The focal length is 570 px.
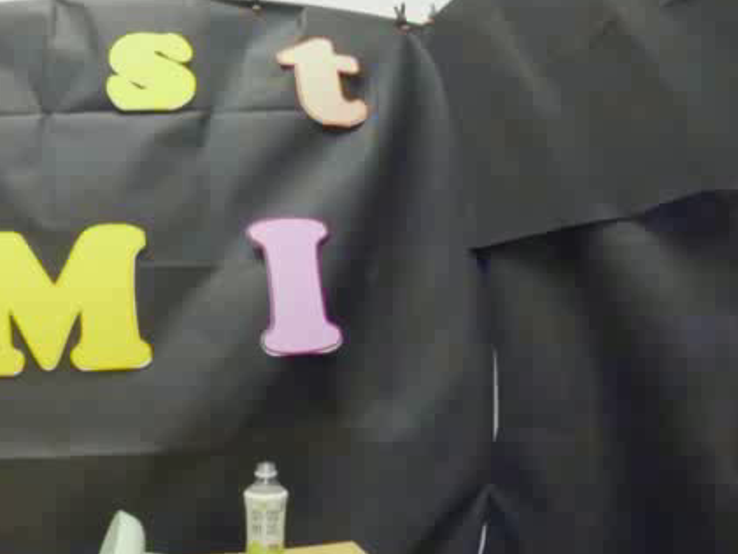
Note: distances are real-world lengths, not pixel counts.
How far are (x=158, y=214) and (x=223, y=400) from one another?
41.0cm

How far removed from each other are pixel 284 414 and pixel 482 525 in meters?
0.511

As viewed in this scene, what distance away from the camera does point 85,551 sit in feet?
2.556

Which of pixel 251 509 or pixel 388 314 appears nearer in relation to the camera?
pixel 251 509

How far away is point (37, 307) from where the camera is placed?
2.821 ft

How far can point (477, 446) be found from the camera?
3.608 ft

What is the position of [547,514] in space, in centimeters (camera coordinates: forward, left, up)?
(92.8, -36.5, -45.9)

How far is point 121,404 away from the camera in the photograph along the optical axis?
34.51 inches

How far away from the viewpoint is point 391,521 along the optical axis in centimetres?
100.0

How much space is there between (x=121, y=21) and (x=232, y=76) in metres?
0.288

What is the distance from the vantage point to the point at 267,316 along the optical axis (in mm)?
1016

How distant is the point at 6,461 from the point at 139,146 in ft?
2.370

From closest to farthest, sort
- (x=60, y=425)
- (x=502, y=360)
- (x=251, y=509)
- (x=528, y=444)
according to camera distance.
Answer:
(x=251, y=509), (x=60, y=425), (x=528, y=444), (x=502, y=360)

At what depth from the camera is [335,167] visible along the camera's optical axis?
1145 millimetres

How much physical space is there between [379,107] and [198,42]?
16.36 inches

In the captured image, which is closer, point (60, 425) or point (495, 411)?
point (60, 425)

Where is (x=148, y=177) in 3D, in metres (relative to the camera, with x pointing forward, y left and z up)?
(0.998, 0.396, 0.227)

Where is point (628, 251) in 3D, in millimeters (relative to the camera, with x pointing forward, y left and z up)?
(870, -441, 74)

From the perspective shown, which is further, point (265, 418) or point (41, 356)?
point (265, 418)

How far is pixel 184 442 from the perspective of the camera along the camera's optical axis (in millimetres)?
902

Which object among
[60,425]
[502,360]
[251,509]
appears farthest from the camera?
[502,360]

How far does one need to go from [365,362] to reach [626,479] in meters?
0.551

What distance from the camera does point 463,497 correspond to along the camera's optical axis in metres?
1.063
